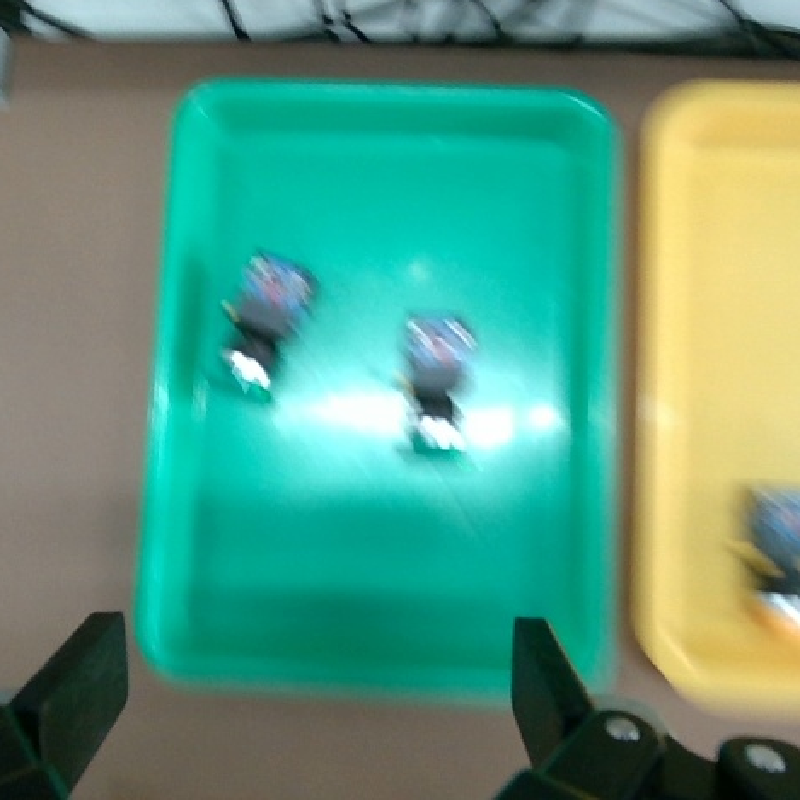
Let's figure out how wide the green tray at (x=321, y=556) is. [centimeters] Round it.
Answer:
about 25 cm
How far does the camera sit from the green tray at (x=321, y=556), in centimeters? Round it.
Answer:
about 37 cm
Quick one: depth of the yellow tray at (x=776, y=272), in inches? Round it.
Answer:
about 15 in
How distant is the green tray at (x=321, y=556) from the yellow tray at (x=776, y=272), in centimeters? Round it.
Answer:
about 31 cm
